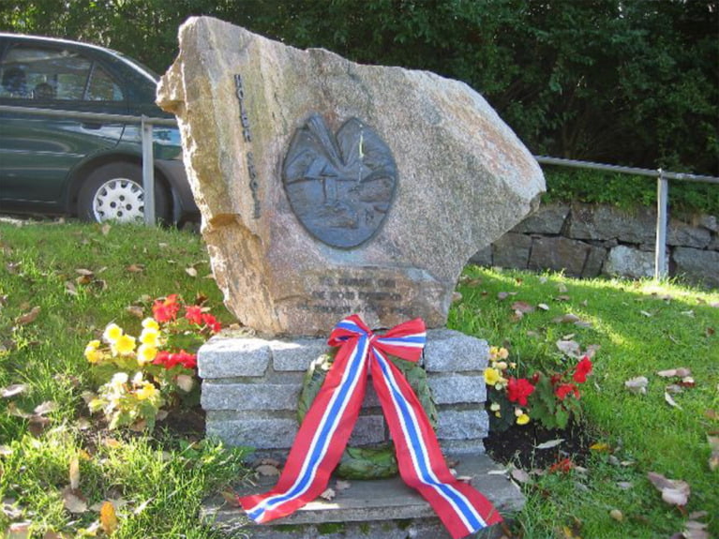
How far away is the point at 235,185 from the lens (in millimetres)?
3056

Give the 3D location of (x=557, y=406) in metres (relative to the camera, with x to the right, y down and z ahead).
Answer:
(0.94, 0.65, 3.48)

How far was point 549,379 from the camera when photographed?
3551mm

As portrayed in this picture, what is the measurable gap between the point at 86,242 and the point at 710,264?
6524mm

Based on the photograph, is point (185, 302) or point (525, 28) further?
point (525, 28)

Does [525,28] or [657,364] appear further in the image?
[525,28]

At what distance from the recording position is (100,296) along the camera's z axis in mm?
4233

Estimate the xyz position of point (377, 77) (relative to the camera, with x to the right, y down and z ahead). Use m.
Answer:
(0.08, -0.90, 3.46)

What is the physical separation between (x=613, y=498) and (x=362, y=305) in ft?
4.41

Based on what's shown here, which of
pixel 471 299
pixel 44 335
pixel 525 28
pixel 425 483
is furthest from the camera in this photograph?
pixel 525 28

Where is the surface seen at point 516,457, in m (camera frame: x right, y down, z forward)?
(0.71, 0.85, 3.31)

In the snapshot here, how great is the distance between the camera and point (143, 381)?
3.20m

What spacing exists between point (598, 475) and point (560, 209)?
530 cm

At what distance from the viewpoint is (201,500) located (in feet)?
8.69

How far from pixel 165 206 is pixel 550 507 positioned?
413cm

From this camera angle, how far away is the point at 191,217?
623 cm

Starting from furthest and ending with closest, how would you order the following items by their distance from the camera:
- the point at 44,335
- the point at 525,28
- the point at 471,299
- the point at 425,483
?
the point at 525,28, the point at 471,299, the point at 44,335, the point at 425,483

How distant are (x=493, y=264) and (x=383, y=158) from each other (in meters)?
5.04

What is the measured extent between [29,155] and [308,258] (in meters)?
3.68

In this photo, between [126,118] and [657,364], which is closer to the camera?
[657,364]

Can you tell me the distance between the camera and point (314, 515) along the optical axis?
2592 millimetres

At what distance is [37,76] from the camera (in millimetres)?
6065

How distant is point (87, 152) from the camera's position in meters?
5.88
